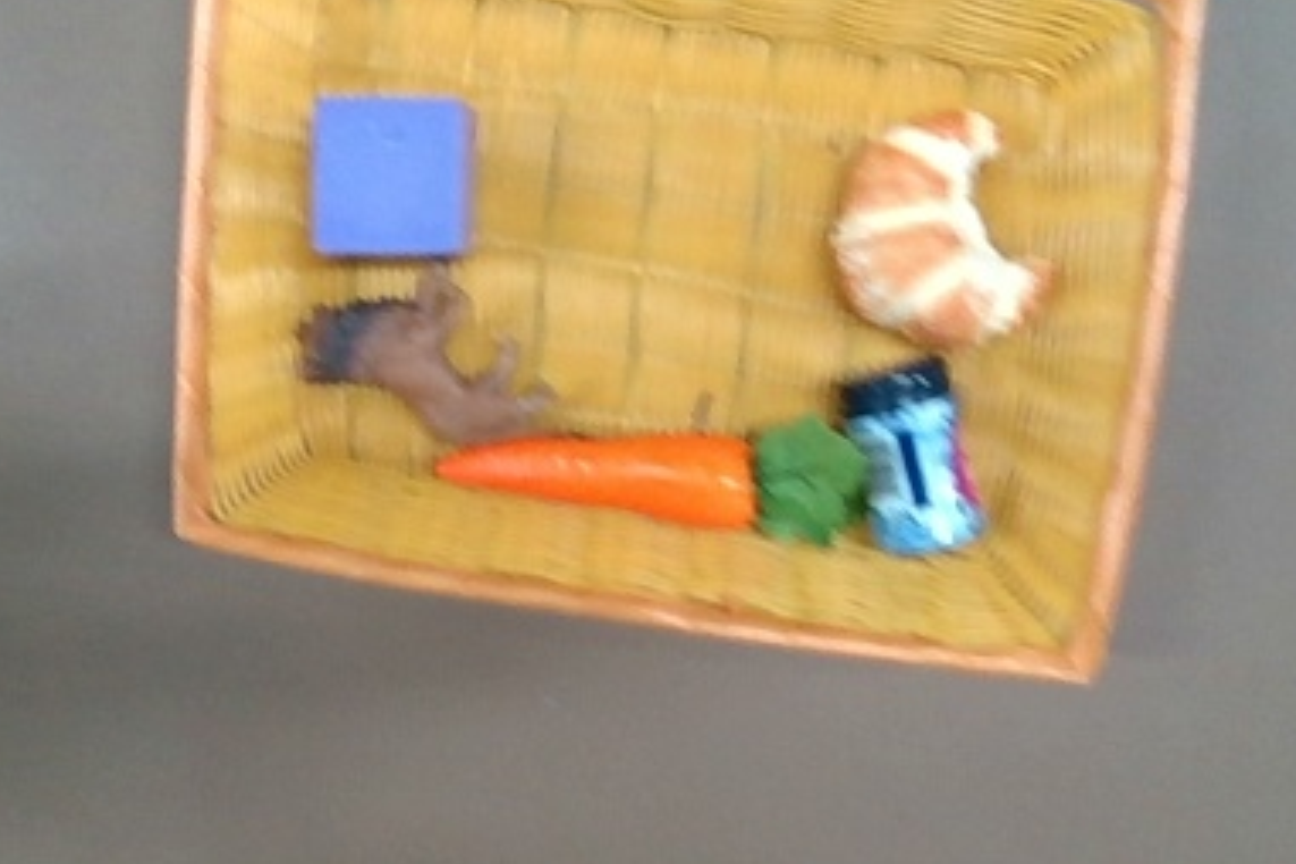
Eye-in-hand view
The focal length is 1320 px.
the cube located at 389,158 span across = 6 cm.
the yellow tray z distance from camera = 57 cm.
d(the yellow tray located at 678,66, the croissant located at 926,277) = 14 cm.
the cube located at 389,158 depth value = 53 cm.
